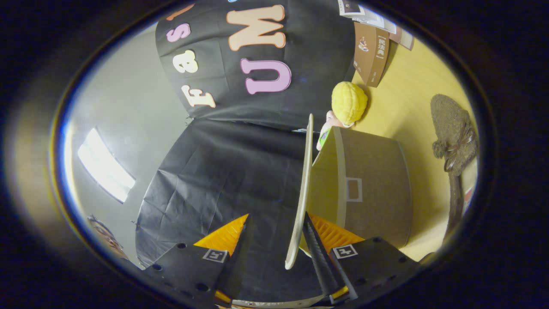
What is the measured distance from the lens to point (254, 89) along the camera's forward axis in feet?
2.809

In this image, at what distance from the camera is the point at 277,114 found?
103.5 centimetres

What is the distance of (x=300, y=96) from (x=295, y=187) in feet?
2.161

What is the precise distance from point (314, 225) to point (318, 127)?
3.421 ft

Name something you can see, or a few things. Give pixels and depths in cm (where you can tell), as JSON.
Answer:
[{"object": "doll", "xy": [347, 105], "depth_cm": 38.1}, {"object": "lid", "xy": [303, 189]}, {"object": "brown carton", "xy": [372, 54]}, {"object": "brown shoe", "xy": [454, 128]}, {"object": "storage box", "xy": [369, 189], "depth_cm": 16.6}]

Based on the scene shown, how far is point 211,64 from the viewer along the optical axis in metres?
0.653

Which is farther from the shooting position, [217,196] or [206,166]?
[206,166]

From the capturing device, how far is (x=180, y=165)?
2.930 feet

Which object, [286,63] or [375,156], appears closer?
[375,156]

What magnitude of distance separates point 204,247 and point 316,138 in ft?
3.492

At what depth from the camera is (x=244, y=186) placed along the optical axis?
785 millimetres

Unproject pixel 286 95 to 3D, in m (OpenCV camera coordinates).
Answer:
(0.055, -0.492, 0.853)

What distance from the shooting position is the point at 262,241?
0.581 metres

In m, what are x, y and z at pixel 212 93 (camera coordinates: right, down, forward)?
(-0.541, -0.623, 0.944)

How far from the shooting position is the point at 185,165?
89.1 centimetres

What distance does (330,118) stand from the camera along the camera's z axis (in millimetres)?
638

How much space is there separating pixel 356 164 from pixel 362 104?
310mm
